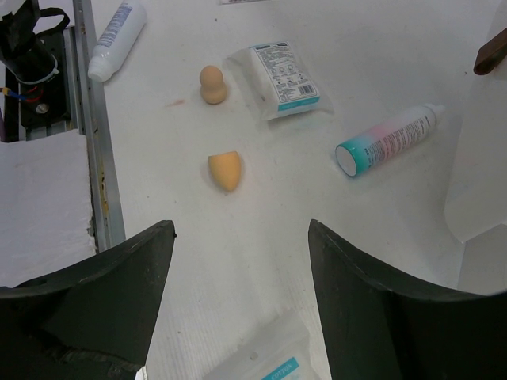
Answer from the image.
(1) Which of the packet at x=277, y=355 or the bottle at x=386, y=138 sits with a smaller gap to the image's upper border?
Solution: The bottle.
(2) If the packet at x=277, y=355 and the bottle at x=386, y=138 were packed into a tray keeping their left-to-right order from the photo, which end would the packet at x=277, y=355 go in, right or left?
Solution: Left.
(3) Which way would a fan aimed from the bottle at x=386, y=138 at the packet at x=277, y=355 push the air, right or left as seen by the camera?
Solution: Left.
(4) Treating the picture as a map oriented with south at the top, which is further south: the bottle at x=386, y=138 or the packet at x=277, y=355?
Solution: The bottle.
